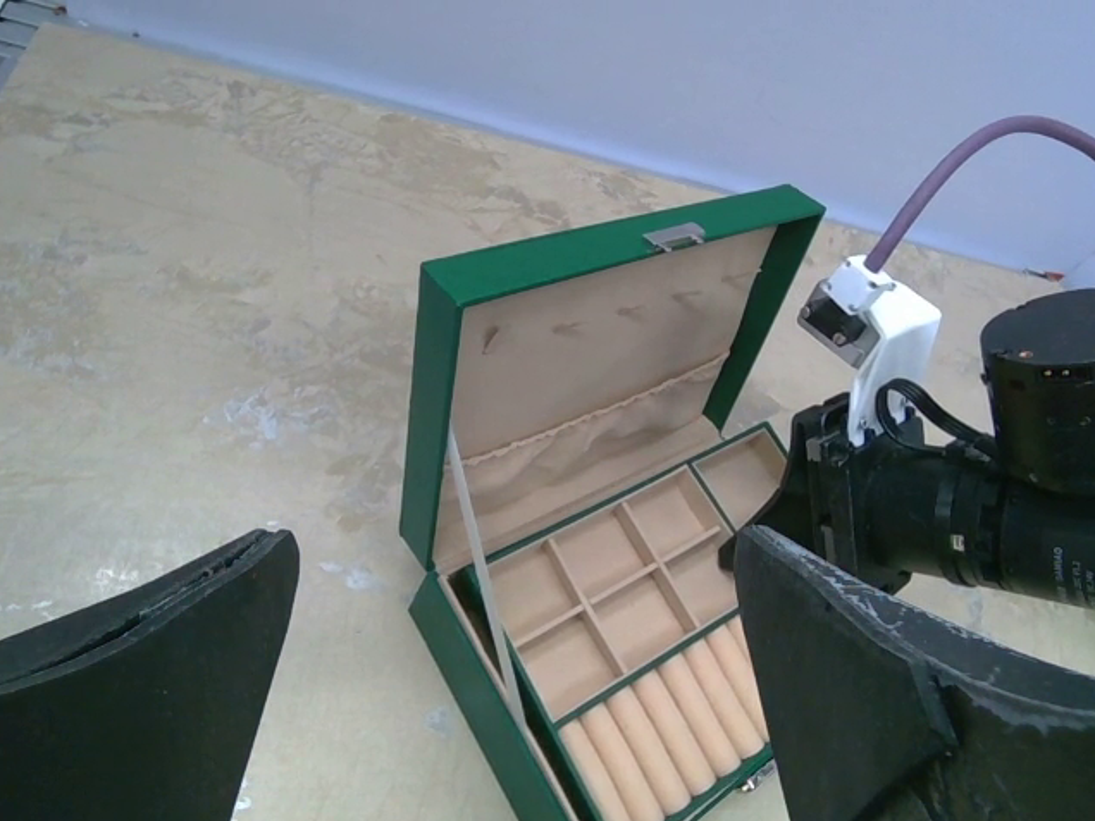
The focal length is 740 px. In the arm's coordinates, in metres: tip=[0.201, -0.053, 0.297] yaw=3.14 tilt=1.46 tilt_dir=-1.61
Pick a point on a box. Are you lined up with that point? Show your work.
Box: pixel (593, 331)
Spot straight below the gripper: (353, 785)
Gap right in the picture ≈ 0.071 m
Gap up in the picture ≈ 0.182 m
Picture right, in the arm's axes = (cos(yaw), sin(yaw)) = (cos(3.14), sin(3.14)) = (-1.000, 0.002)
Picture up, in the arm's axes = (-sin(yaw), cos(yaw)) = (-0.002, -1.000)
Move = gap right * picture right + gap up * picture up = 0.071 * (-1.000, 0.002) + 0.182 * (-0.002, -1.000) = (-0.071, -0.182) m
Target = tip + move = (0.201, -0.053) + (-0.071, -0.182) = (0.130, -0.235) m
Length of the move = sqrt((-0.071)^2 + (-0.182)^2) = 0.195 m
Lined up (within 0.02 m)? 0.195 >= 0.02, so no
